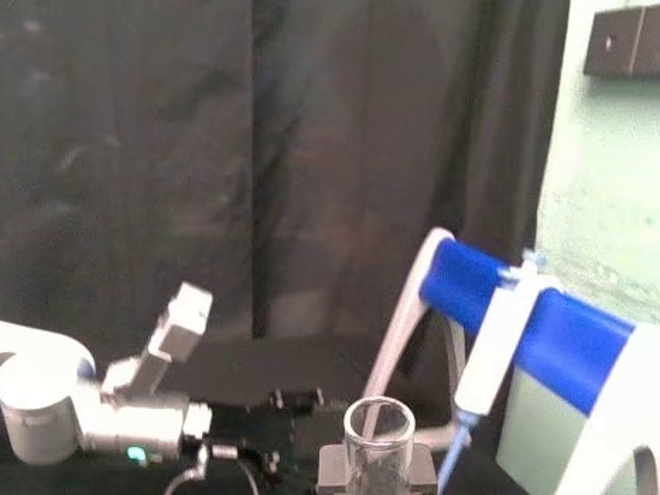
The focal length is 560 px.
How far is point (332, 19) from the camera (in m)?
0.81
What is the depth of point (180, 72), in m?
0.76
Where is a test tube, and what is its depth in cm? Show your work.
Location: (379, 424)
Edges: (346, 485), (409, 485)
Span in the image = 409 - 346 = 63 px
Actual span ~ 1.6 cm
Distance = focal length * actual span / span in the image = 560 * 1.6 / 63 = 14.2 cm
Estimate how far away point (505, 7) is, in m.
0.86
